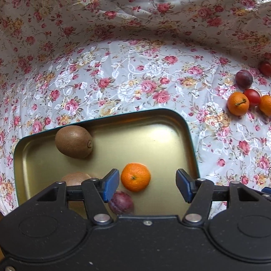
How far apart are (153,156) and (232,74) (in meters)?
0.236

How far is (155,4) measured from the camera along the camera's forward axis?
0.721 feet

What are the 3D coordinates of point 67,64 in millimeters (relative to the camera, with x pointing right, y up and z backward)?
(-159, 162, -307)

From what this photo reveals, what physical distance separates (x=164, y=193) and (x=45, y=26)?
45.0 centimetres

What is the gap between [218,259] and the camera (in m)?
0.034

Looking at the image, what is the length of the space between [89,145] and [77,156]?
26 mm

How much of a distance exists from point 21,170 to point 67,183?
13.2cm

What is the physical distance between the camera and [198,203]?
69 millimetres

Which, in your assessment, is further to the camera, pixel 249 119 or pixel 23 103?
pixel 23 103

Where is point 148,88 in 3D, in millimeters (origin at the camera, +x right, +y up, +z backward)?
(22, 83, -266)

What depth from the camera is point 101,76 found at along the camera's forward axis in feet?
0.929

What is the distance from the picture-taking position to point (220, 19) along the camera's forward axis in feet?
0.685

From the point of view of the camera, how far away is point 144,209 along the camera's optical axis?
0.723ft

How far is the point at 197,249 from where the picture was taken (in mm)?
41

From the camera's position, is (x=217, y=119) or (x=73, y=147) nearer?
(x=73, y=147)

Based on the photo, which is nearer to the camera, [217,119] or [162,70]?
[217,119]

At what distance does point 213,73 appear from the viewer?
0.855 ft
